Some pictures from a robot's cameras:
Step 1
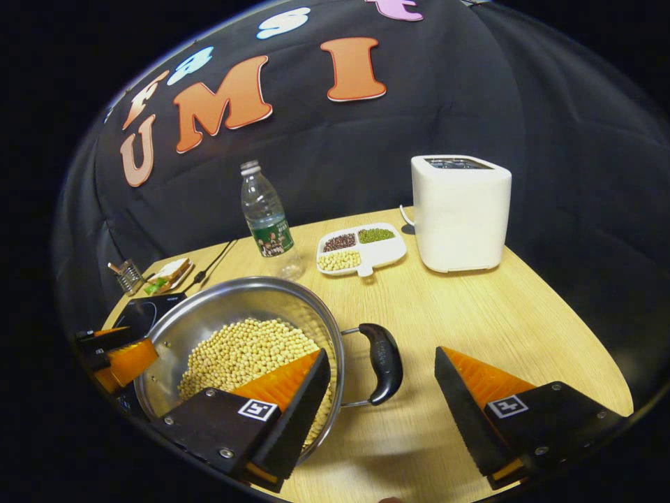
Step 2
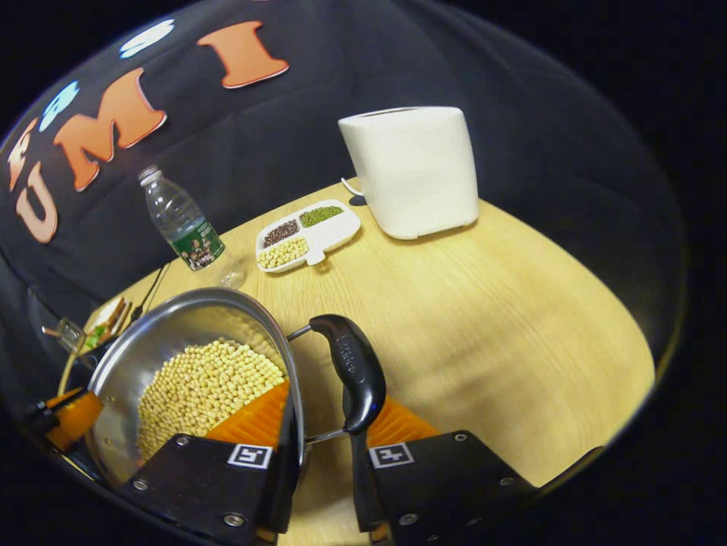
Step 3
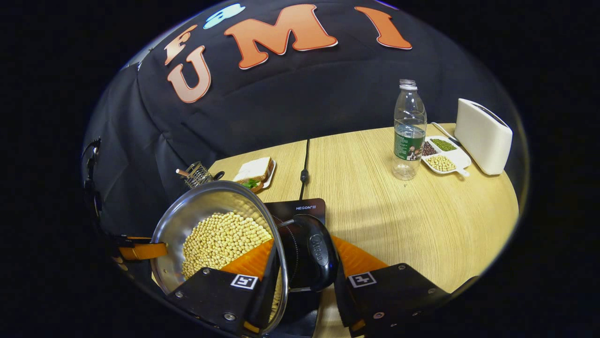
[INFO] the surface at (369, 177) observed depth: 302 mm
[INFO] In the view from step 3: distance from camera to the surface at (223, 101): 466 mm
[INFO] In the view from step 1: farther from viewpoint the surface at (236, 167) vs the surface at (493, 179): the surface at (236, 167)
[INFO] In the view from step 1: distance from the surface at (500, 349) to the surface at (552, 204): 573 mm
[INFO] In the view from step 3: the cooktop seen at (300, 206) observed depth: 230 mm
